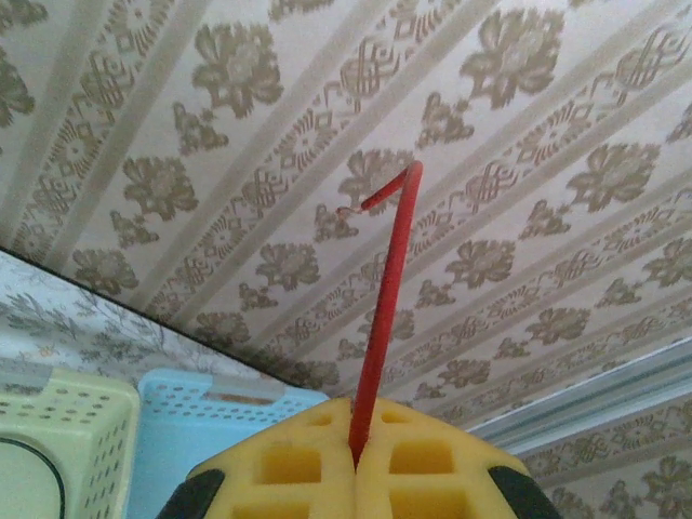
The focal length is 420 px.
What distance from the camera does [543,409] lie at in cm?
58.0

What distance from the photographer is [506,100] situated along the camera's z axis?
311 mm

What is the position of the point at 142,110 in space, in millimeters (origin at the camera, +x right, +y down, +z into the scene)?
(-161, -116, 326)

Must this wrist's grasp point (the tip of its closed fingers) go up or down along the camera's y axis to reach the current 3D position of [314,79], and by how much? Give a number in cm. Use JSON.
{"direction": "up", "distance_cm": 16.7}

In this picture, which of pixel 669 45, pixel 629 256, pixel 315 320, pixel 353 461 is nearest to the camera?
pixel 353 461

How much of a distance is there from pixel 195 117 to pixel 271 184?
8.0 cm

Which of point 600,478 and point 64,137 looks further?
point 600,478

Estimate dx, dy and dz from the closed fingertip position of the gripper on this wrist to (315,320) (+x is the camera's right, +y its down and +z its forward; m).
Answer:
(-0.040, 0.035, 0.395)

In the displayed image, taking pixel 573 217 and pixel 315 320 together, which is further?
pixel 315 320

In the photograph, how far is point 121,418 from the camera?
0.33 m

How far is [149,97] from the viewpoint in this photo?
319mm

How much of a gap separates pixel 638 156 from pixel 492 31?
16.4cm

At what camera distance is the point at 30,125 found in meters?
0.34

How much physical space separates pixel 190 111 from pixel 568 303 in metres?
0.42

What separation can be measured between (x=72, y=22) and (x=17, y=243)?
9.67 inches

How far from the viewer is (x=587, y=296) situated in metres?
0.45

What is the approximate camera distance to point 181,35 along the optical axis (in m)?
0.29

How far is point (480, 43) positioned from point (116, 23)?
0.819 ft

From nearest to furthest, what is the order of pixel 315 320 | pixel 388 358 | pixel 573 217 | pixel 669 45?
pixel 669 45, pixel 573 217, pixel 315 320, pixel 388 358

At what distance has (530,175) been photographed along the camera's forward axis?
35.3 cm

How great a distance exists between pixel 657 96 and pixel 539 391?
40.5cm

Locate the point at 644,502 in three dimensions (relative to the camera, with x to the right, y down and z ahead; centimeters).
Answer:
(33.1, 27.2, 46.7)

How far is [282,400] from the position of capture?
44.0 centimetres

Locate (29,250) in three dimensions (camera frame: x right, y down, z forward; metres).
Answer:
(-0.325, -0.009, 0.425)

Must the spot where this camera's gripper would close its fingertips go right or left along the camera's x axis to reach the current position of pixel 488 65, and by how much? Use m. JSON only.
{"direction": "right", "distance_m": 0.097}

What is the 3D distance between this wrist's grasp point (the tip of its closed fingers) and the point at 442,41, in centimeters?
27.5

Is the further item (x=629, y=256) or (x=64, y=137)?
(x=629, y=256)
